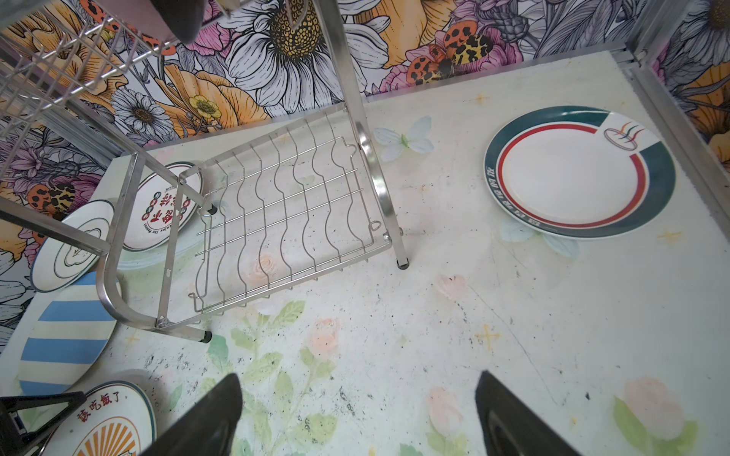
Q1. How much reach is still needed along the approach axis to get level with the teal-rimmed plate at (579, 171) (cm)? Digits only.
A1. 28.2

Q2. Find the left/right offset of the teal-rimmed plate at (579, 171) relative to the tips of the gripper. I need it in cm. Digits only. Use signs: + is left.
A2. -29.2

